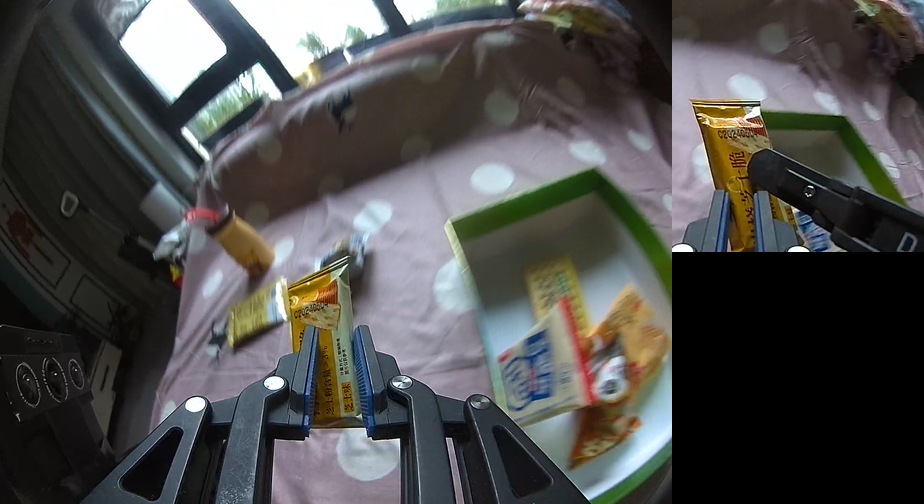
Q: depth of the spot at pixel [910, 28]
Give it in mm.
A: Approximately 746 millimetres.
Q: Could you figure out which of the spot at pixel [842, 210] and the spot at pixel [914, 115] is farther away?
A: The spot at pixel [914, 115].
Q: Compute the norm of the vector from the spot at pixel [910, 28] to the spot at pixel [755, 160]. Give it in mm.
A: Approximately 781 millimetres.
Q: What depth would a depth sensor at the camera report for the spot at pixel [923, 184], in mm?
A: Approximately 609 millimetres.
